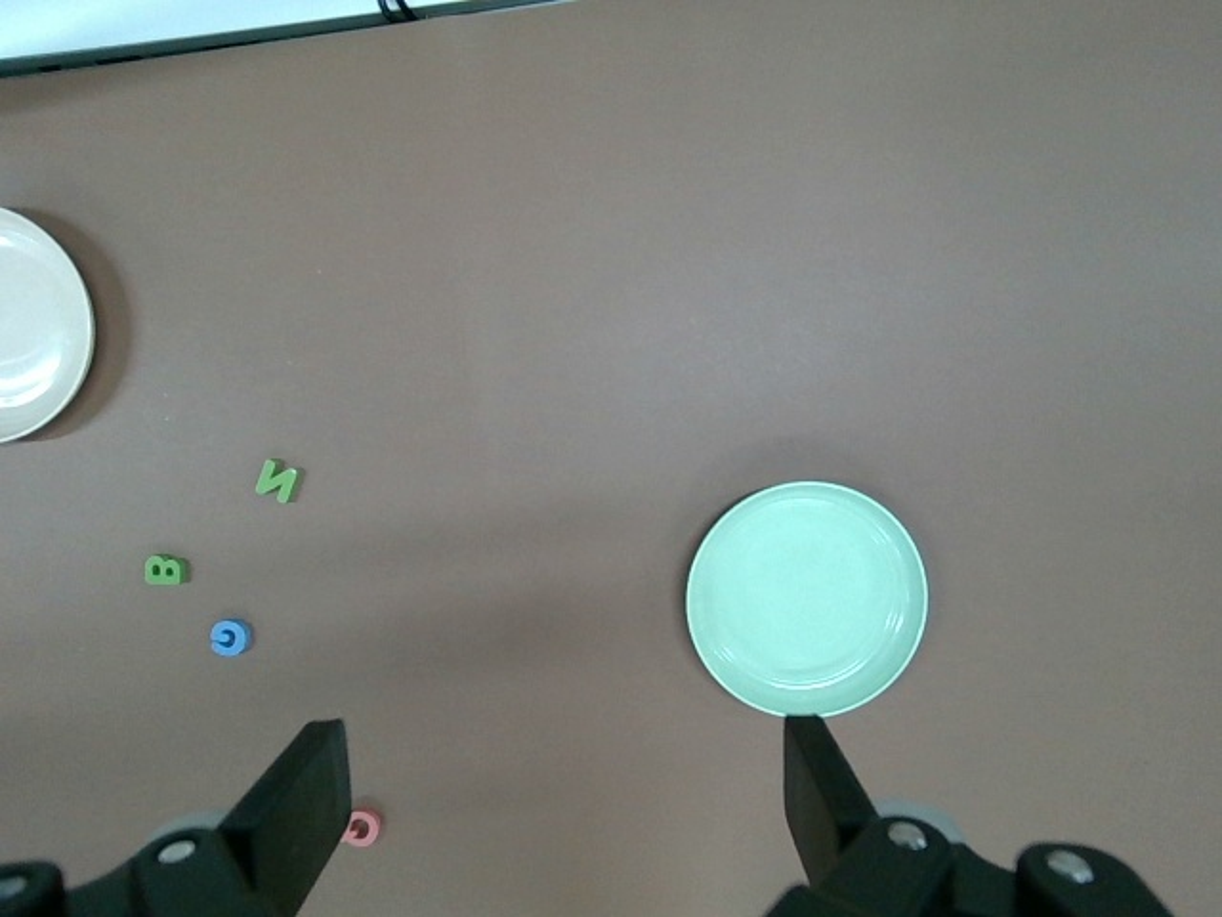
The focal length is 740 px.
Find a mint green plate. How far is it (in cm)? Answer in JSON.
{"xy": [808, 593], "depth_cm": 62.3}
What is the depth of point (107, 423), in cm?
63.0
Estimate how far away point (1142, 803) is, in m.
0.631
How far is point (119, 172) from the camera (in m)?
0.615
